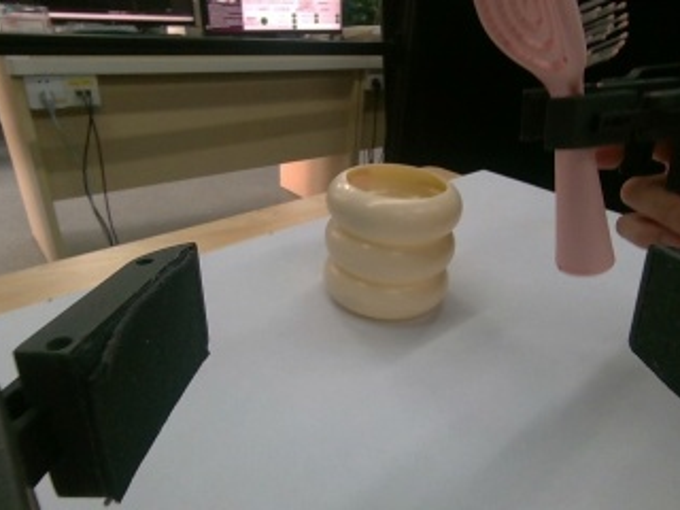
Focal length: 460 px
point (100,426) depth estimate (cm): 6.4
front-most of point (655,389), point (60,45): point (655,389)
sensor-to-point (143,423) distance (cm): 7.4
